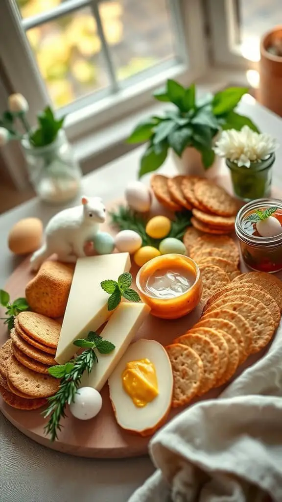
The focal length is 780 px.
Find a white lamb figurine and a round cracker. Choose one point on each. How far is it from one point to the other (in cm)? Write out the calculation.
White lamb figurine: at (71, 232), depth ≈ 74.0 cm
Round cracker: at (252, 299), depth ≈ 66.7 cm
Gap across the image ≈ 17.2 cm
Depth gap = 74.0 - 66.7 = 7.3 cm
Distance = √(gap across the image² + depth gap²) = √(17.2² + 7.3²) = 18.7 cm
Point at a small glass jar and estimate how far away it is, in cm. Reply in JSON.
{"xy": [53, 169], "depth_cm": 86.0}
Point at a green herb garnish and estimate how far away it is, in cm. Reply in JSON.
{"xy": [72, 379], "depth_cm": 65.2}
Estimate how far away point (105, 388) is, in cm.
66.3
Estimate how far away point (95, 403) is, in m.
0.638
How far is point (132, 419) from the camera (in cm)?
63.1
